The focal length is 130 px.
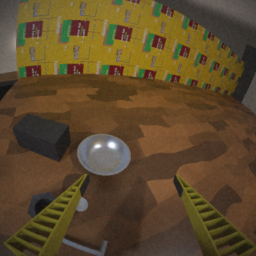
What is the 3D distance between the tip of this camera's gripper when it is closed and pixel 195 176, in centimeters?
13.7

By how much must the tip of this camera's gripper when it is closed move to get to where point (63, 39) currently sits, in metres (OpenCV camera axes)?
(-0.251, -0.396, 0.241)

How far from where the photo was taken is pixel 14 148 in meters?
0.170

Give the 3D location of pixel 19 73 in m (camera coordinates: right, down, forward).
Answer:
(-0.443, -0.225, 0.388)

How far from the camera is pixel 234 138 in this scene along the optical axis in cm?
36.4

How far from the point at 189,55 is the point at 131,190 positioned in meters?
0.762

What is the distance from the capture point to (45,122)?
18.3 centimetres

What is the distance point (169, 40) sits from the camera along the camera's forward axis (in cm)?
54.0

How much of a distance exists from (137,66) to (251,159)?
601 millimetres

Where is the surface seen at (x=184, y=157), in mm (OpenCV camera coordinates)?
(112, 59, 245)

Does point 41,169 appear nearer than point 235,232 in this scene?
No

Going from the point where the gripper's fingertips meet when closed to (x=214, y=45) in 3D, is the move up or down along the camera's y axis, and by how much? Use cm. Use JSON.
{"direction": "up", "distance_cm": 59.8}

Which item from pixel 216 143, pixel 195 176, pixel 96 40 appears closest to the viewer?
pixel 195 176

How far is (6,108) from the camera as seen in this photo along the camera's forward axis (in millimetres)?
239

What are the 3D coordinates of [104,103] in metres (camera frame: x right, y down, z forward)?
(-0.061, -0.064, 0.345)

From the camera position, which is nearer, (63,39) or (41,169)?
(41,169)

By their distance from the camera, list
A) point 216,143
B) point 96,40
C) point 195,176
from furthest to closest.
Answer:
1. point 96,40
2. point 216,143
3. point 195,176

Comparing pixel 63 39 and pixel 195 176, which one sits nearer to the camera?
pixel 195 176

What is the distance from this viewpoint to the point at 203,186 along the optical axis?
19.5 centimetres

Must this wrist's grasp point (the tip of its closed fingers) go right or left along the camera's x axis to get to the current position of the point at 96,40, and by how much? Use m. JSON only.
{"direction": "left", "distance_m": 0.128}

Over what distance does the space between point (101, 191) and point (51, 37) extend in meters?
0.534

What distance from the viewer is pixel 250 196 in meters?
0.180

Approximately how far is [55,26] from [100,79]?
0.290 meters

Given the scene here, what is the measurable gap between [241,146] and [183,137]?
25.0cm

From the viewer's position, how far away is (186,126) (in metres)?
0.341

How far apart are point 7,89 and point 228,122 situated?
2.127m

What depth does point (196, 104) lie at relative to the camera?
51.1 centimetres
